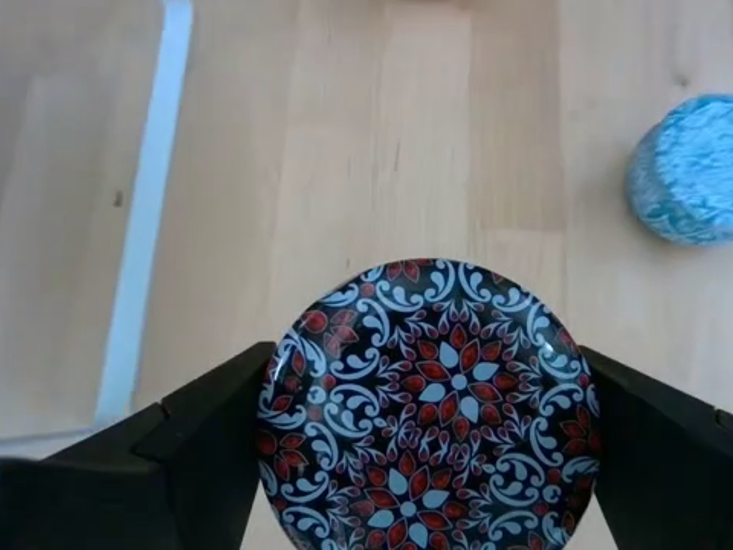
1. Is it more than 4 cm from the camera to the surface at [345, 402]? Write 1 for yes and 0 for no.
1
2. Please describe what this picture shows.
The picture shows a round object with a black, red and pale blue floral pattern between two black gripper fingers above a light wooden surface, with a round blue object at the right and a pale strip at the left.
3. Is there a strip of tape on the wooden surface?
Yes, a pale strip that looks like tape runs along the left side of the wooden surface.
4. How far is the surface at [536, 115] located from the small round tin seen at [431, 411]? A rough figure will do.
Approximately 22 cm.
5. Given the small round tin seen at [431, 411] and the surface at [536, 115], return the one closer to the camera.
The small round tin seen at [431, 411].
